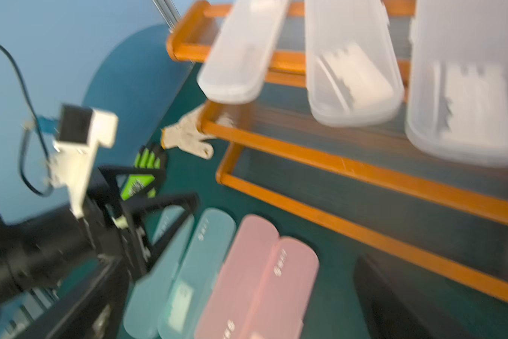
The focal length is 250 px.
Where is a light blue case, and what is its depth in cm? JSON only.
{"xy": [214, 233], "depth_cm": 51.6}
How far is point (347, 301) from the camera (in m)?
0.394
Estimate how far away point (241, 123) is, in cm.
46.6
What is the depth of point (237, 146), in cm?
57.3
